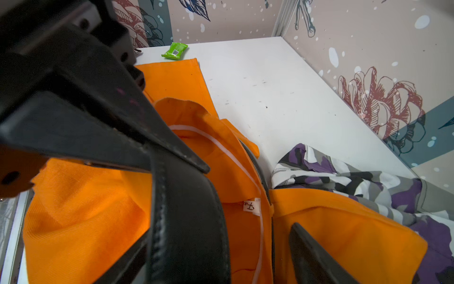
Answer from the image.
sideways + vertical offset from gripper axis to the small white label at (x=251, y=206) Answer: right 39 mm, then down 111 mm
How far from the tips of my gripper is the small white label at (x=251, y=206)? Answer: ~167 mm
